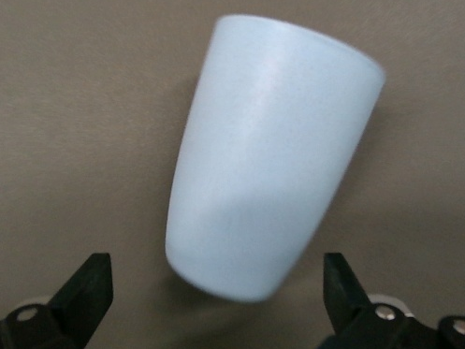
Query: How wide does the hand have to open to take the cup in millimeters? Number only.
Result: 67
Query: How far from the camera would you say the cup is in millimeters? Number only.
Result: 130
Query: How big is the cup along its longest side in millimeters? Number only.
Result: 106
